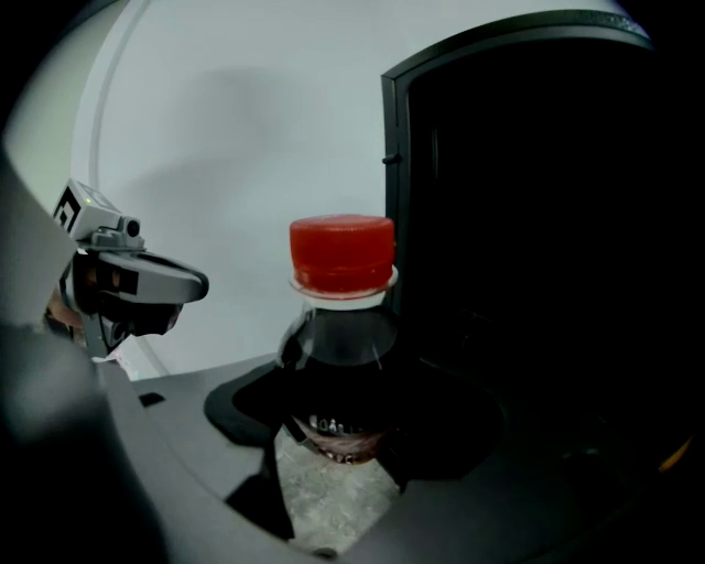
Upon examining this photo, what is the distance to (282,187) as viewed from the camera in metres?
0.387

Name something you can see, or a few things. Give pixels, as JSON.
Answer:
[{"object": "dark cola bottle", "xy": [339, 343]}, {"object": "red cap", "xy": [343, 255]}]

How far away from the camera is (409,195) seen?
0.484ft

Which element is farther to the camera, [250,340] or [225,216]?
[250,340]

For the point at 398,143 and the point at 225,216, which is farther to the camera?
the point at 225,216

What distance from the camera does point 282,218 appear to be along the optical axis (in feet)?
1.357

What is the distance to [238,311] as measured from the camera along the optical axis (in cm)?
42.1

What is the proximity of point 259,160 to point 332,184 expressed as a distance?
0.210 meters

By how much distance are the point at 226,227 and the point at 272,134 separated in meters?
0.267

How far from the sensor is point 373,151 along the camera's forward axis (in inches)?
18.67

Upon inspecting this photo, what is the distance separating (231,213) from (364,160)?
0.421 m

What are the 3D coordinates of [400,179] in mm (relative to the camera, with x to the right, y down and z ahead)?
(47, -100, 149)

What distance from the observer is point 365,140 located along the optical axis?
1.465 feet

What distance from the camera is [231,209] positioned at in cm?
34.2

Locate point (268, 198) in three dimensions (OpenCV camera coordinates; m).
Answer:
(-0.220, -0.208, 0.379)

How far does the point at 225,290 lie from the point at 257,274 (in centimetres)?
9.9

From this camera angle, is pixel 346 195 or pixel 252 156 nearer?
pixel 252 156

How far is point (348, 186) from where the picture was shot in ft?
1.559
